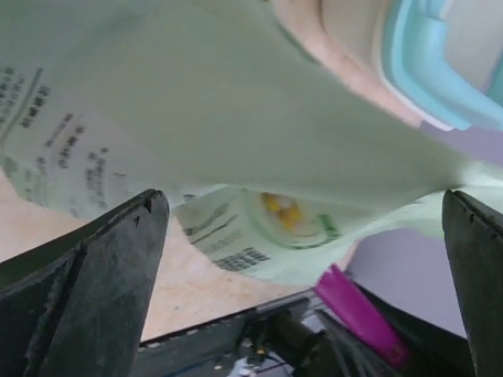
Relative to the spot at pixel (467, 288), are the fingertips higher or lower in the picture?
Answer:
Higher
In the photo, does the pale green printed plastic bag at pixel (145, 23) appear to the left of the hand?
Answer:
Yes
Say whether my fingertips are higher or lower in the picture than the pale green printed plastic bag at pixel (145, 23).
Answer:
Lower
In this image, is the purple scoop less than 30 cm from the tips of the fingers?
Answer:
Yes
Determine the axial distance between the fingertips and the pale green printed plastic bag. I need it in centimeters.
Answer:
4.2
